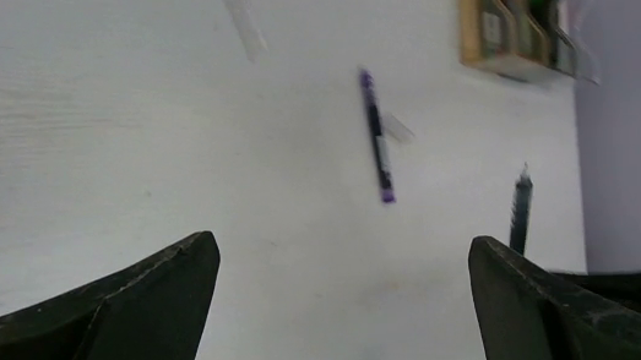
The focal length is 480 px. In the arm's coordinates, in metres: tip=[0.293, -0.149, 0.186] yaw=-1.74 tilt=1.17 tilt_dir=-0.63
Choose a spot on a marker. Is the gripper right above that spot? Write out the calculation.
Marker: pixel (365, 81)
Spot straight below the gripper: (130, 237)
Offset right in the image: about 0.186 m
Offset up in the image: about 0.131 m
Image right, in the arm's axes = (cos(yaw), sin(yaw)) = (cos(-1.74), sin(-1.74)) = (-0.168, -0.986)
Image up, in the arm's axes = (-sin(yaw), cos(yaw)) = (0.986, -0.168)
Move = offset right * image right + offset up * image up = 0.186 * (-0.168, -0.986) + 0.131 * (0.986, -0.168) = (0.098, -0.205) m
Target = tip + move = (0.293, -0.149) + (0.098, -0.205) = (0.391, -0.354) m
Distance to move = sqrt(0.098^2 + (-0.205)^2) = 0.227 m
Lined up (within 0.02 m)? 0.227 >= 0.02, so no
